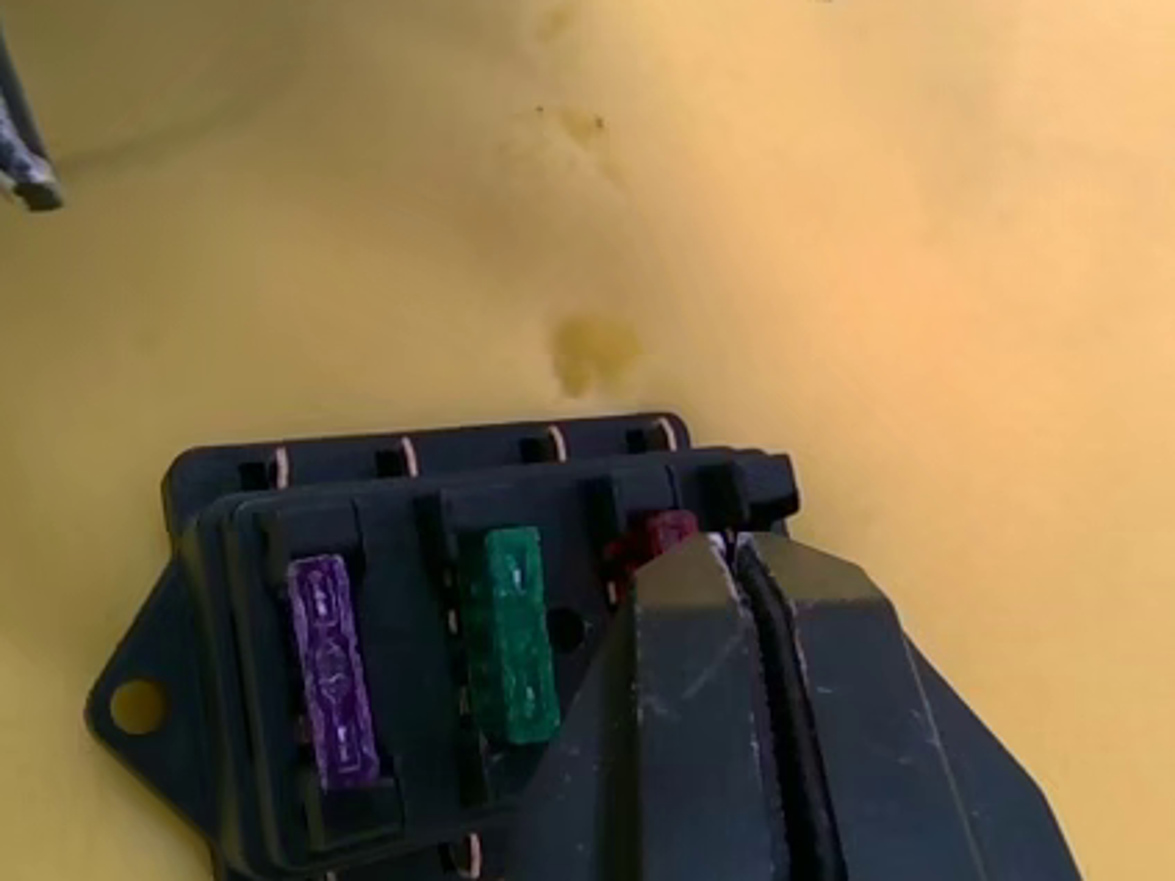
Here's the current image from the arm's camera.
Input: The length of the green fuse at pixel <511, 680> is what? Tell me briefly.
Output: I'd say 23 millimetres.
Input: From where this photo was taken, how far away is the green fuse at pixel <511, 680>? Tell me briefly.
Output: That's 114 millimetres.
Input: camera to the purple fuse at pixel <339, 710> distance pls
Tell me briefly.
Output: Looks like 109 millimetres.
